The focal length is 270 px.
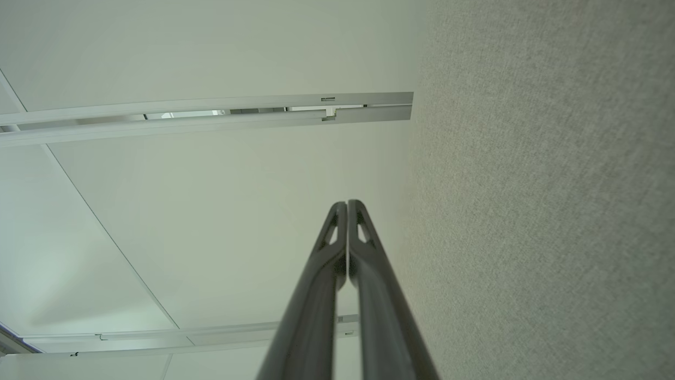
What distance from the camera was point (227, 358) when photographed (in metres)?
1.29

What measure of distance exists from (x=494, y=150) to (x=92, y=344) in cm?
190.5

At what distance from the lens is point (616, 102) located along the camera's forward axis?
0.11m

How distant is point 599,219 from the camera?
0.12 meters

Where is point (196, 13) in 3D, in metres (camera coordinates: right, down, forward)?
(-0.305, -0.381, 0.566)

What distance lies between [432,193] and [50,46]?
890 millimetres

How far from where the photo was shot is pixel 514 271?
18.4 centimetres

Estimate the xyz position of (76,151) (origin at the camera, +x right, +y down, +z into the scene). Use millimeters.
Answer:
(-739, -109, 734)

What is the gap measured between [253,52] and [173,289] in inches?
39.15

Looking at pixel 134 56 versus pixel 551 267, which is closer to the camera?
pixel 551 267

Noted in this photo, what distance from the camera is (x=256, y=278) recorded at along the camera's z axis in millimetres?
1076

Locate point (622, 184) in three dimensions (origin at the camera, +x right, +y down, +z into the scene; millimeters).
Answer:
(125, -2, 113)

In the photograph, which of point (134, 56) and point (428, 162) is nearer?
point (428, 162)

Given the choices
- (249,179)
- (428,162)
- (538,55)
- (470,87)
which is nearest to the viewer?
(538,55)

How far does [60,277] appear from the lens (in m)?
1.02

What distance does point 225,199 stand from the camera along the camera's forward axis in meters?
0.85

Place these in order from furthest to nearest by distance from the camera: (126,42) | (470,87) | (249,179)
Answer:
(249,179), (126,42), (470,87)

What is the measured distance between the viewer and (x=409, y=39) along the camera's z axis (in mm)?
611

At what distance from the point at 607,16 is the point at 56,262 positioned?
4.936 feet

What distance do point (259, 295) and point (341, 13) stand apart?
3.495ft

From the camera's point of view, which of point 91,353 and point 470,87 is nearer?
point 470,87

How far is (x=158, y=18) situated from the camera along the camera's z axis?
56.7 cm

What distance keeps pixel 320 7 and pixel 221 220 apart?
2.272 ft
